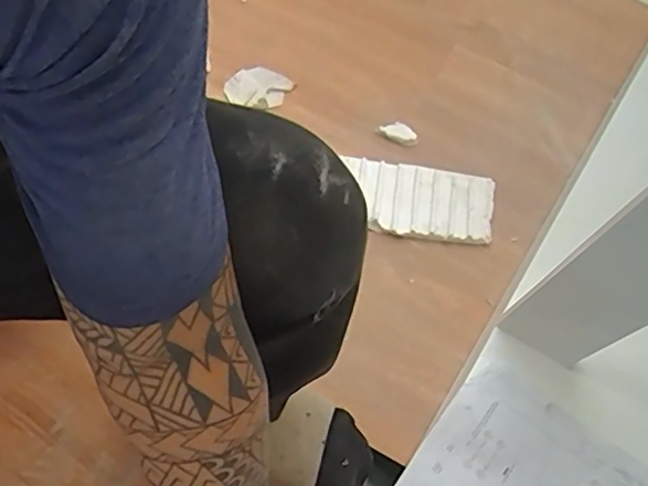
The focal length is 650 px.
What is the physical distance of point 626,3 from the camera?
3.661ft

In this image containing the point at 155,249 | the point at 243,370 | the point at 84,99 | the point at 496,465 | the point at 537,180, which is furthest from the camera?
the point at 537,180

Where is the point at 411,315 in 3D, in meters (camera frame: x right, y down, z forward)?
(0.120, 0.100, 0.899)

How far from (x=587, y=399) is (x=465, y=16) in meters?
0.65

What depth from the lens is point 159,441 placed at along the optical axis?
0.38 m

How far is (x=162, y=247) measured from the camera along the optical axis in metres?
0.29

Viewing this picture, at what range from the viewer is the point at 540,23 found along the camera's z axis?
1075mm

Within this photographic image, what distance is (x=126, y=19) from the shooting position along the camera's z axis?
0.21 metres

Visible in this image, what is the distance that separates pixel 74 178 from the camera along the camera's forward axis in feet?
0.84

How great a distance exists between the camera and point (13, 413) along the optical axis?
30.36 inches

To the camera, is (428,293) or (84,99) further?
(428,293)

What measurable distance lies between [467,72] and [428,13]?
123 mm

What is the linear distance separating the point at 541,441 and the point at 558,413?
4.2cm

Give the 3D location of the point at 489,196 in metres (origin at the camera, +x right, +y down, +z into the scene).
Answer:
(0.238, -0.067, 0.952)

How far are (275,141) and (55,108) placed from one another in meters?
0.15

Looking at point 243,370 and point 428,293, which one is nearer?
point 243,370

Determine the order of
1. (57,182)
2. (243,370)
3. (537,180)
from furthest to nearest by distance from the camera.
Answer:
(537,180) > (243,370) > (57,182)

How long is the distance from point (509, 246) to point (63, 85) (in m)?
0.80

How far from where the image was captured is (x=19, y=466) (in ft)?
2.45

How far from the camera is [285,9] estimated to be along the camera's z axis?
1.11m

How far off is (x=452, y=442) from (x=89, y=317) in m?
0.53

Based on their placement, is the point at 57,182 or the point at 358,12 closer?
the point at 57,182

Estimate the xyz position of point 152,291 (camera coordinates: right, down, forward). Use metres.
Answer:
(-0.080, 0.023, 0.299)
